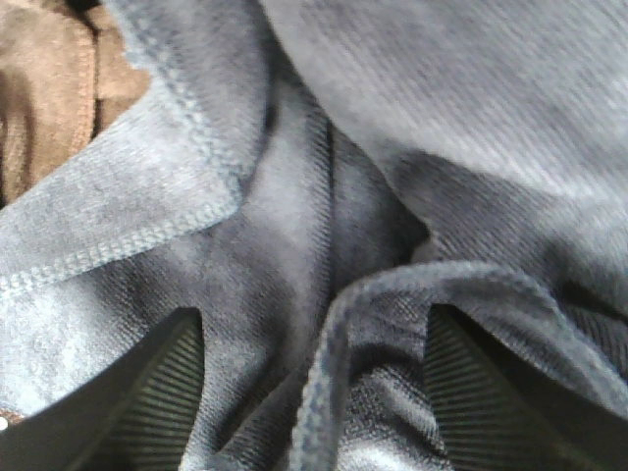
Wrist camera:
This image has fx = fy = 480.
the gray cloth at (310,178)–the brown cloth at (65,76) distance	8.5 cm
